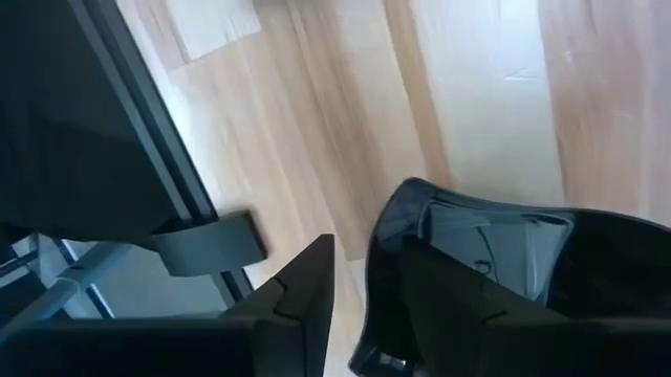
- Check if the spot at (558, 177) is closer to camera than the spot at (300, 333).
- no
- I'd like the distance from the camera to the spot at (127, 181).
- 17.0 centimeters
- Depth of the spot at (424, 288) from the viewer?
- 8.5 centimeters
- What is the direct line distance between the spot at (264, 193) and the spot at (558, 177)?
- 11.2 centimeters
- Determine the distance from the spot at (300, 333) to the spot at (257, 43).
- 10.7 centimeters
